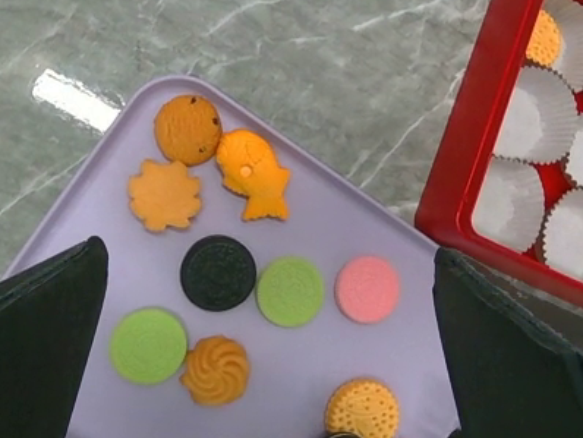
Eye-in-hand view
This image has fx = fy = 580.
**Question:** In top-left-origin pixel coordinates, is the y of the dozen small flat cookies seen at <289, 292> minus the y of the round orange chip cookie seen at <186, 128> negative or positive?
**Answer:** Positive

**Question:** Does the round orange chip cookie seen at <186, 128> fall inside the left half of the frame?
**Answer:** Yes

**Question:** If your eyes travel up the frame, which of the round orange chip cookie seen at <186, 128> or the orange swirl seen at <216, 371> is the final one they meet?
**Answer:** The round orange chip cookie

**Question:** Suppose the frame gets spun around a half turn. Would the dozen small flat cookies seen at <289, 292> then be to the right or left of the round orange chip cookie seen at <186, 128>?
**Answer:** Left

